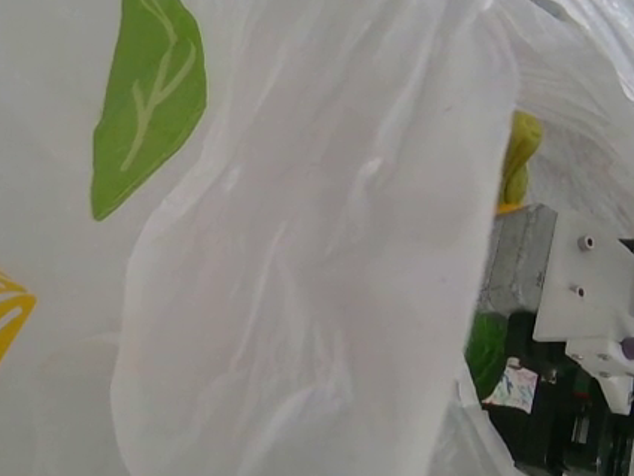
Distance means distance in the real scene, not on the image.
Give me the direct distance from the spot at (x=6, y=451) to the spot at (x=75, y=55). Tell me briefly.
About 18.4 centimeters apart.
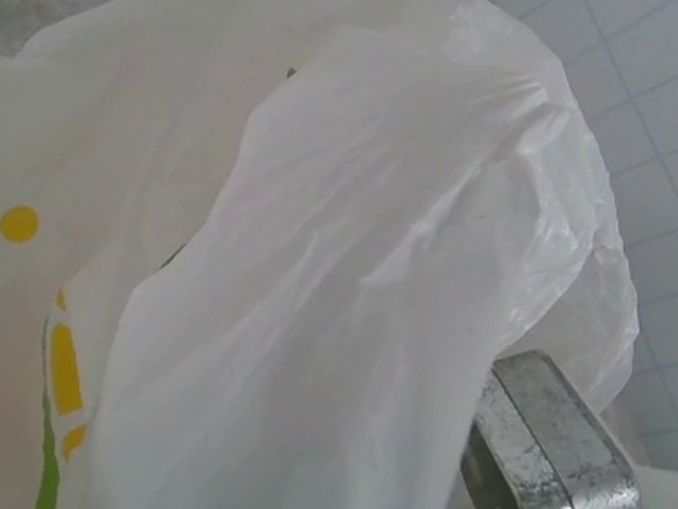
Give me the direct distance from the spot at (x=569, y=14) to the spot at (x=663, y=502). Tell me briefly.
About 75.1 centimeters apart.
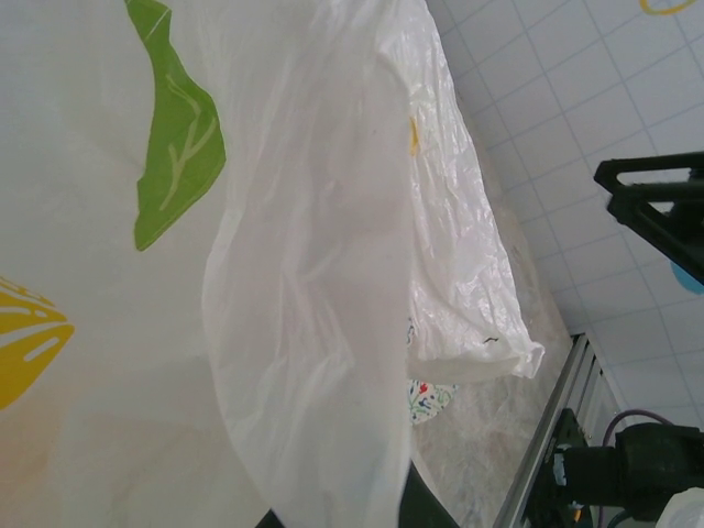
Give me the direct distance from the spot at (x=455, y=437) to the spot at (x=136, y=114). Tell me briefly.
About 36.8 centimeters apart.
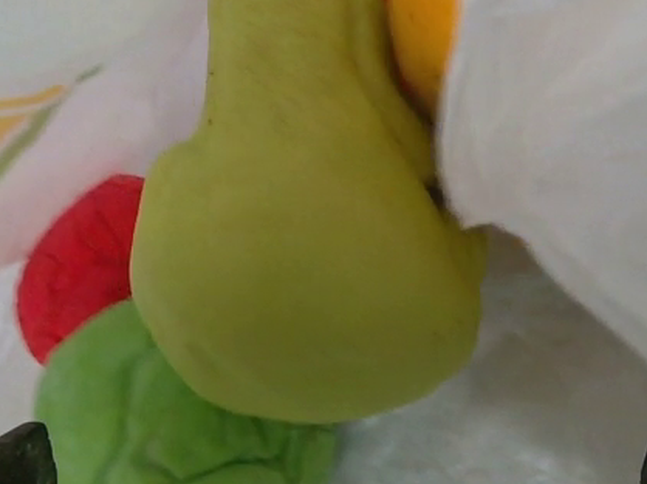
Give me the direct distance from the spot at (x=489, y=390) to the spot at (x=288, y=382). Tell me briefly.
About 5.6 centimeters apart.
